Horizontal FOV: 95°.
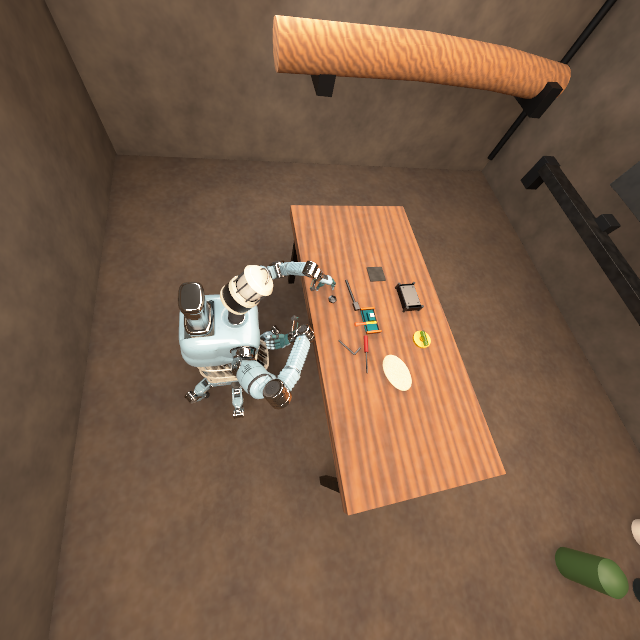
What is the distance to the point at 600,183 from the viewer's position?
258.6cm

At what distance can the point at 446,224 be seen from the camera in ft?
10.67

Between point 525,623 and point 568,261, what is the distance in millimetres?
2945

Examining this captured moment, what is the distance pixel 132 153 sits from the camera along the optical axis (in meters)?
2.81

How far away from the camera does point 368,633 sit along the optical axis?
1.67 m

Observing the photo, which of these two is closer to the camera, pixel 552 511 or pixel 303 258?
pixel 303 258

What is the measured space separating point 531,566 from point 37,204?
3.80 meters

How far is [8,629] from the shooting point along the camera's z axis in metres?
1.22

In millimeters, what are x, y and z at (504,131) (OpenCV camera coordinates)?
(2109, -2155, 3335)

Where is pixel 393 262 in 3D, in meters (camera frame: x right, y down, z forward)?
(0.458, -0.358, 1.818)

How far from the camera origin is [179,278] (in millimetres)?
2375

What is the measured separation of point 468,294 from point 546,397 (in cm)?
111.0

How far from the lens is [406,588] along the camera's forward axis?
178.6cm

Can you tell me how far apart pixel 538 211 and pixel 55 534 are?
184.31 inches

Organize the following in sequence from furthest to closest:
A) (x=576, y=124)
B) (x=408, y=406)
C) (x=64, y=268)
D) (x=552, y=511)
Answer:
(x=576, y=124)
(x=552, y=511)
(x=64, y=268)
(x=408, y=406)

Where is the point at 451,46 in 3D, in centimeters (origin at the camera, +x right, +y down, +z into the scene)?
(77.8, -161.8, 172.6)

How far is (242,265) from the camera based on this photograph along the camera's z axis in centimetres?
253.8

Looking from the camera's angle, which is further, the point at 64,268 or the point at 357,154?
the point at 357,154

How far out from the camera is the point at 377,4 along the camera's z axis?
2.16 m

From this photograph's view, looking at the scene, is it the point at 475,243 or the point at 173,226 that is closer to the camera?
the point at 173,226

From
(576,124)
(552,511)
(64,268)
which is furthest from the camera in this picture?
(576,124)

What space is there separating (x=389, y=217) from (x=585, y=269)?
7.185 ft

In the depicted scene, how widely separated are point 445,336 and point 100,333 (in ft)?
7.61
